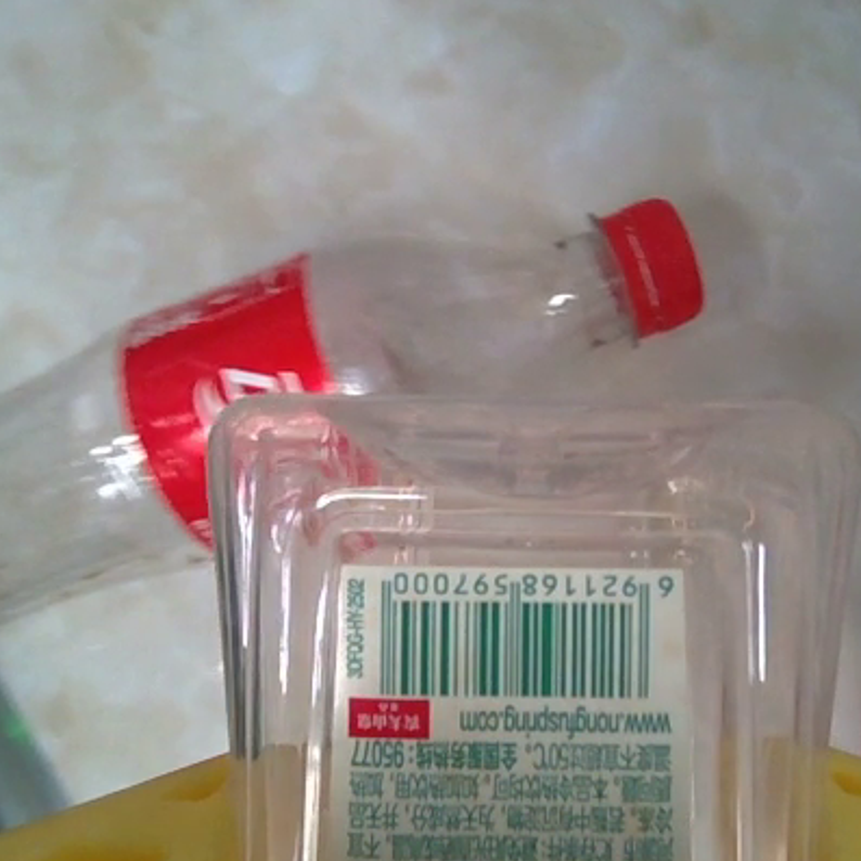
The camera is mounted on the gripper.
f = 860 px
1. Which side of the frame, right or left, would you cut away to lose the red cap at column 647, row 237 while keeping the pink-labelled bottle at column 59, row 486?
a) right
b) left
a
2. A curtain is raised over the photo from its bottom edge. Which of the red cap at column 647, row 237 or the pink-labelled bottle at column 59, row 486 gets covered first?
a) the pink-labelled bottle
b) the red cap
a
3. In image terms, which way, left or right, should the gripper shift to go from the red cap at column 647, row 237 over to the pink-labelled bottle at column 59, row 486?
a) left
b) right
a
